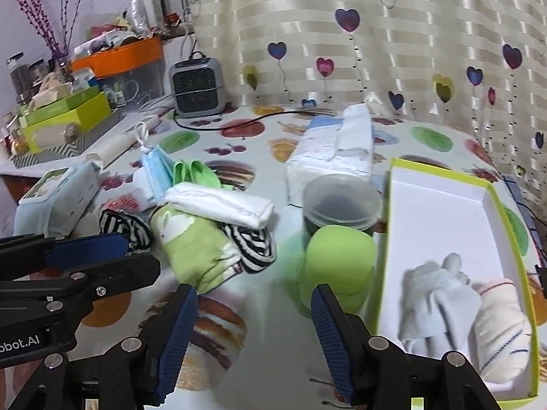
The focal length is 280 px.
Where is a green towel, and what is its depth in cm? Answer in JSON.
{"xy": [202, 255], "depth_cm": 23.2}
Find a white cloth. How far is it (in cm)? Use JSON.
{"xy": [229, 207], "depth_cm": 23.3}
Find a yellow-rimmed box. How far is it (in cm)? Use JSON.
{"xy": [440, 213], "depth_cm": 27.3}
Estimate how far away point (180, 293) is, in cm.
10.9
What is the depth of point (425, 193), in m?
0.300
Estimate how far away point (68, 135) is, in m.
0.521
